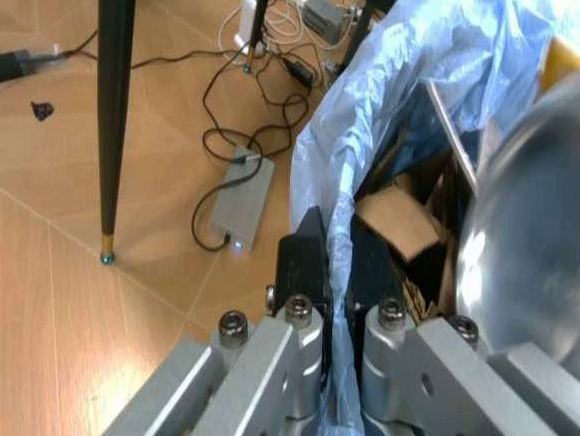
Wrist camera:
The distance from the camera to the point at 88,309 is 0.778 metres.
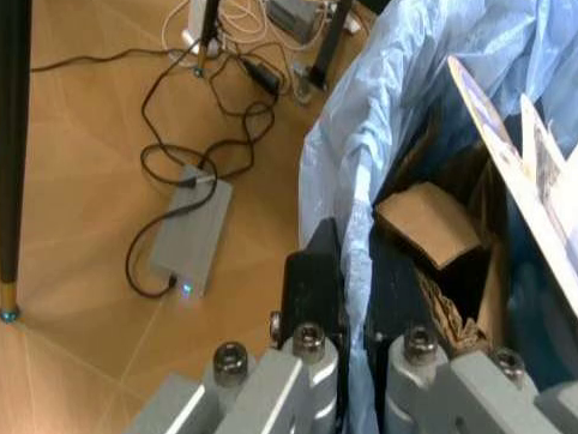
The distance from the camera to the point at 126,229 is 0.946 metres.
